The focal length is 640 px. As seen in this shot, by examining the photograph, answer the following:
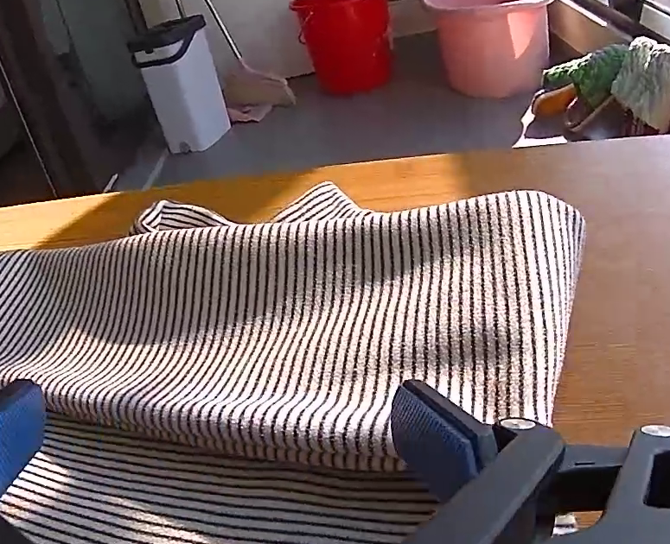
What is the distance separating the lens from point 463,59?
71.03 inches

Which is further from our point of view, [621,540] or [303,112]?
[303,112]

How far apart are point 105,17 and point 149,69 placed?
0.471 metres

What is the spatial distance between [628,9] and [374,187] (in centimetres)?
156.8

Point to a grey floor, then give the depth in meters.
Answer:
(380, 118), 1.862 meters

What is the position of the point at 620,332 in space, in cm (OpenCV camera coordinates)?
(10.4, 2.2, 21.7)

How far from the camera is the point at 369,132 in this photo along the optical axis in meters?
1.807

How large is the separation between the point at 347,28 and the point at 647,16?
0.945m

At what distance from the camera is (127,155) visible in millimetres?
1934

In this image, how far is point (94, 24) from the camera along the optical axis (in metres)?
2.024

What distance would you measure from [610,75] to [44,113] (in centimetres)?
140.9

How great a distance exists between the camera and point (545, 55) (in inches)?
70.24

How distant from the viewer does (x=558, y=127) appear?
1.550 m

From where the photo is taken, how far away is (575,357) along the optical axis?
0.212 m

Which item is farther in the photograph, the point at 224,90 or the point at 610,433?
the point at 224,90

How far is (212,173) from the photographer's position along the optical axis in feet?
5.864

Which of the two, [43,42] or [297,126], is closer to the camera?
[43,42]

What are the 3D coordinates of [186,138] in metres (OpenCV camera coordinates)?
(-0.451, -0.411, 1.919)
